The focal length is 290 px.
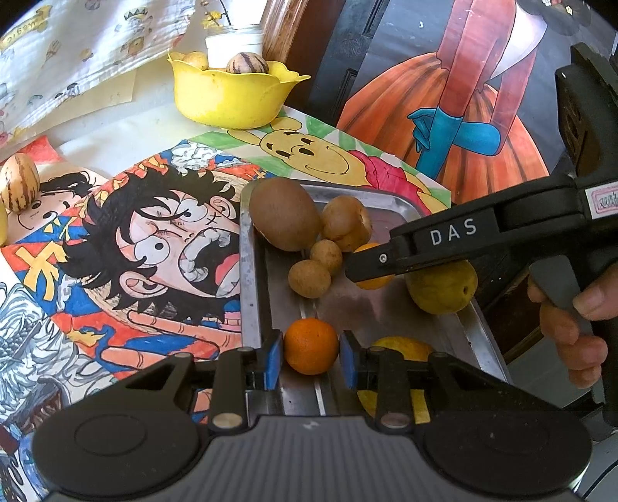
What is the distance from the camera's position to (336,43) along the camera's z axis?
547mm

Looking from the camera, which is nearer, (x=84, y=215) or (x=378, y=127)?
(x=84, y=215)

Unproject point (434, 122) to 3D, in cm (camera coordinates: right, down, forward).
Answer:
(30.8, -36.7, 60.5)

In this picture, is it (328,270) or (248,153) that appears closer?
(328,270)

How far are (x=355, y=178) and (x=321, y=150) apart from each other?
0.08 m

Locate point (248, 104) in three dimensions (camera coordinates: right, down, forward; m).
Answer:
(-0.084, -0.215, 0.327)

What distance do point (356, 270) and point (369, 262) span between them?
0.01 m

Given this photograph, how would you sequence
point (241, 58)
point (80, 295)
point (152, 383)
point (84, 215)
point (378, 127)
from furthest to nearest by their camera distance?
1. point (378, 127)
2. point (241, 58)
3. point (84, 215)
4. point (80, 295)
5. point (152, 383)

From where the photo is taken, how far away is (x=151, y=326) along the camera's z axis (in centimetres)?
15.1

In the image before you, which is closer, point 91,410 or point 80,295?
point 91,410

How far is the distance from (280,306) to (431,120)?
0.66 meters

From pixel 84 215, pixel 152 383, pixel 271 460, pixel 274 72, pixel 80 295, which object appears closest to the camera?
pixel 271 460

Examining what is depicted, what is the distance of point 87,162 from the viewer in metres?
0.23

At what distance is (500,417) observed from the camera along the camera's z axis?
51mm

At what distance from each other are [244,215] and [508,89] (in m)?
0.71

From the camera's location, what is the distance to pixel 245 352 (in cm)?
10.6

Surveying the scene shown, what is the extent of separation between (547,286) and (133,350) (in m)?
0.22

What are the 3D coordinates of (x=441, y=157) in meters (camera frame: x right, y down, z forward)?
(0.341, -0.290, 0.657)

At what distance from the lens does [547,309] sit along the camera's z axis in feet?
0.36

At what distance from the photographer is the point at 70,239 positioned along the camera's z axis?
0.538ft

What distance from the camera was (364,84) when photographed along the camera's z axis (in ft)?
1.96

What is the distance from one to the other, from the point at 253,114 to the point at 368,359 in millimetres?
360

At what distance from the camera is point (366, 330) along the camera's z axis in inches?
7.95
